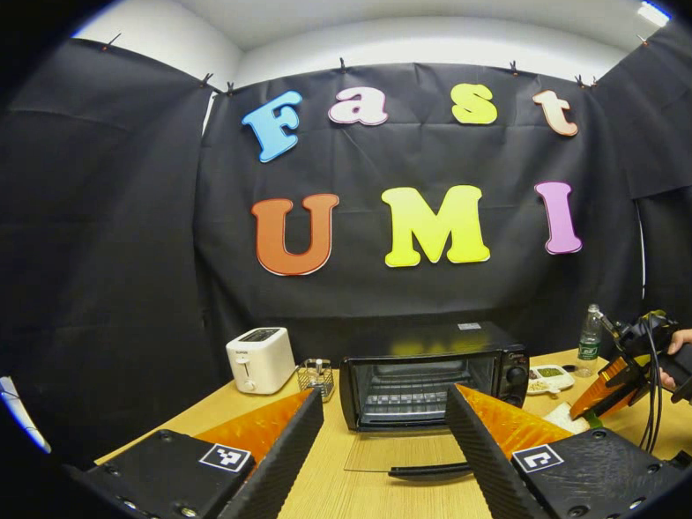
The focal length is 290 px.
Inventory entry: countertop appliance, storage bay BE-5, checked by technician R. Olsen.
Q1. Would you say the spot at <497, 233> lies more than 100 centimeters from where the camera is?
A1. no

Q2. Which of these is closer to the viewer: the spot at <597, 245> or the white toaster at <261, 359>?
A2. the white toaster at <261, 359>

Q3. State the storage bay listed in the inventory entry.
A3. The storage bay listed is BE-5.

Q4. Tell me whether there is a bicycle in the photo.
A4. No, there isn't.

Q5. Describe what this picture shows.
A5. A wide-angle view past two gripper jaws shows a wooden-looking table with kitchen appliances on it, in front of black sheets decorated with big colorful letters.

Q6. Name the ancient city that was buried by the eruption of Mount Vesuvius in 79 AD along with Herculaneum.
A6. Pompeii

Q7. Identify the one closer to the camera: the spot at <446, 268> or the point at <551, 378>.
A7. the point at <551, 378>

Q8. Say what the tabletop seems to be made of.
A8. Wood or wood-look laminate

